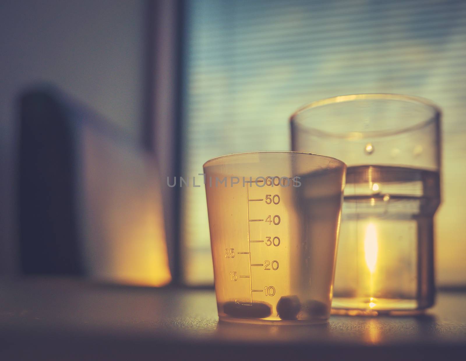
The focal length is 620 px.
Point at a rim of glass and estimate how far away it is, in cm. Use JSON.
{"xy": [366, 97], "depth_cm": 25.6}
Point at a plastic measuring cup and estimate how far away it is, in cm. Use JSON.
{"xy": [273, 234], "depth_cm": 21.4}
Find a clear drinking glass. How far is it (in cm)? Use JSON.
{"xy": [380, 196], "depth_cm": 25.5}
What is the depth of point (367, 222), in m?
0.26
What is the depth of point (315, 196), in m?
0.22
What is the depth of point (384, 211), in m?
0.26
